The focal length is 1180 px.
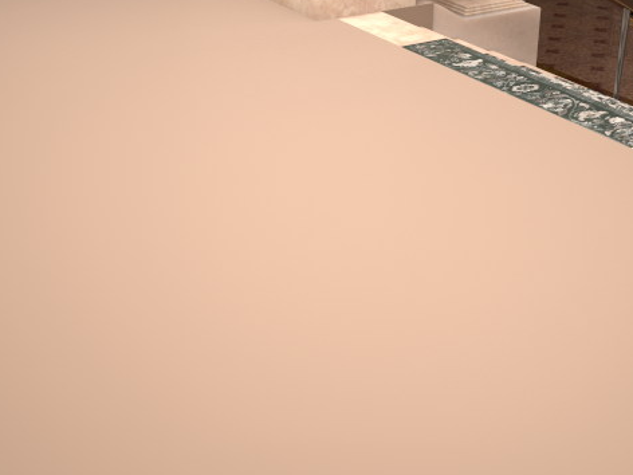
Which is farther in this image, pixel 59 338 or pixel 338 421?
pixel 59 338

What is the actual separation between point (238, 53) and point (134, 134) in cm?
130

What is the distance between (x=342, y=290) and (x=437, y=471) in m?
1.06

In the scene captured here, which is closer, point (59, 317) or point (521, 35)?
point (59, 317)

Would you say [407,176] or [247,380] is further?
[407,176]

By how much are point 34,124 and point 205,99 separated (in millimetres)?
822

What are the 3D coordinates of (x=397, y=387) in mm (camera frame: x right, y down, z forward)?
(247, 455, 3578)

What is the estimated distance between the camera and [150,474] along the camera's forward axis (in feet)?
10.5

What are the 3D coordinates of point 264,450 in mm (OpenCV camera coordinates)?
(-142, 591, 3301)

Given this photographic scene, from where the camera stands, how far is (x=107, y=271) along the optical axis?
4.26 meters

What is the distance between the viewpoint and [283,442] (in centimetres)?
333

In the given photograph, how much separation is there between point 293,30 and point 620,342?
3708mm

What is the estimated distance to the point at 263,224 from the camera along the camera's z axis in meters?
4.61

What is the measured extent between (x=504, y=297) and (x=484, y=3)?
4.32 m

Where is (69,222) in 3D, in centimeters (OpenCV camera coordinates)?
(-94, -6, 463)

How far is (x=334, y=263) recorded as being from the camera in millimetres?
4310

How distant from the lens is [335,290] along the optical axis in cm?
413

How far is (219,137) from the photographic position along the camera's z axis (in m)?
5.43

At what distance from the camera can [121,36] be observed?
6804 mm

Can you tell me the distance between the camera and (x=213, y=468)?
10.6 feet

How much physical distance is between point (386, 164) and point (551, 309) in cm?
138

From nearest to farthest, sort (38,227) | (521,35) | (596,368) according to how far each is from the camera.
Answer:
(596,368) → (38,227) → (521,35)

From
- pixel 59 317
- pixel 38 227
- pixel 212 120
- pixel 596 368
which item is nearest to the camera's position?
pixel 596 368
